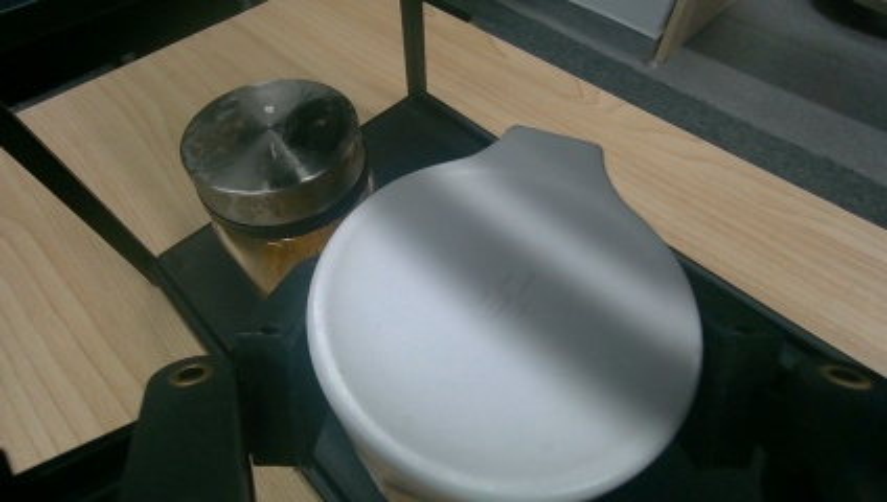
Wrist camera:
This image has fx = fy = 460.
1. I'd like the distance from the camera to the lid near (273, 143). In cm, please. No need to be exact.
Around 16 cm.
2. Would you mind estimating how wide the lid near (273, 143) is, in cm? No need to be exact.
Roughly 6 cm.
